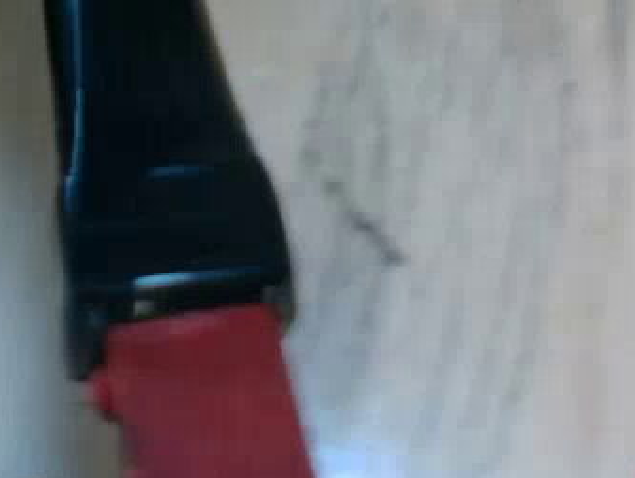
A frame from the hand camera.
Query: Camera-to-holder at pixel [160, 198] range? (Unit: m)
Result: 0.135 m
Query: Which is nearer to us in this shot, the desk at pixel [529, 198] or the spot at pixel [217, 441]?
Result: The spot at pixel [217, 441]
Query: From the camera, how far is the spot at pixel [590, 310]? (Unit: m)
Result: 0.240 m
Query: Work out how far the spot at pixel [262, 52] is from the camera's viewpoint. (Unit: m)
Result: 0.252 m
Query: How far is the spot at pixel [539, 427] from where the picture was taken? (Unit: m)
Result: 0.228 m
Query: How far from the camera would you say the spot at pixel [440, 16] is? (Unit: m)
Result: 0.262 m
